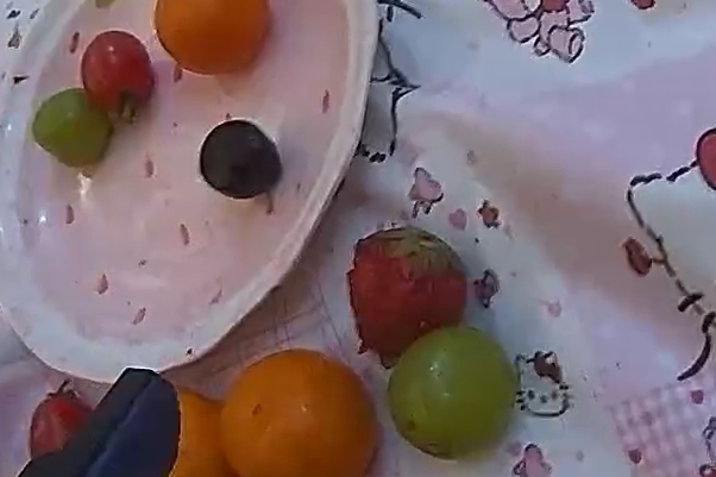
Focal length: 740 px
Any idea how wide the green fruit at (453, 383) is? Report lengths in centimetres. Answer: 3cm.
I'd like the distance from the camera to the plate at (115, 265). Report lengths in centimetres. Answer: 26cm.
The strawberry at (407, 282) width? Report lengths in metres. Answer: 0.03m.
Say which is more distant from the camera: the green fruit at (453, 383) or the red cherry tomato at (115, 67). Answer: The red cherry tomato.
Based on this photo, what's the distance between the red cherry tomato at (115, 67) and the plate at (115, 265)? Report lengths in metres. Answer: 0.08m.
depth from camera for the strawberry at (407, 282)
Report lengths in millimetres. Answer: 179mm.
